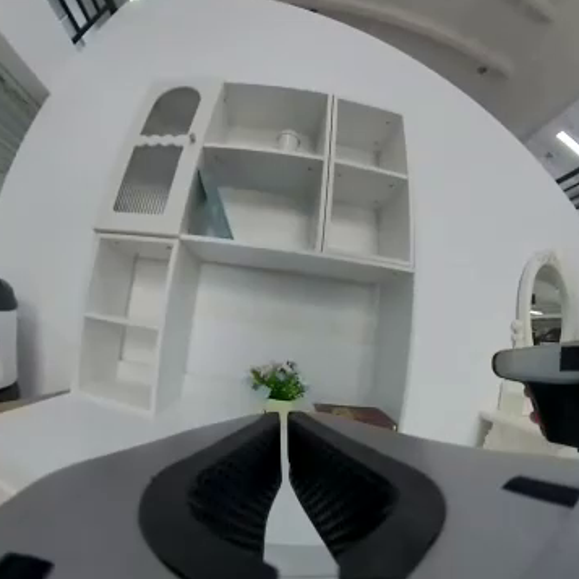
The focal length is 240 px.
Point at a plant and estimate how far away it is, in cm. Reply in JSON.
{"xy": [283, 381], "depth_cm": 65.1}
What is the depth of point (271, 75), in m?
1.005
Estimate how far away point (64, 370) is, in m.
0.796
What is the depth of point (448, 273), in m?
0.944
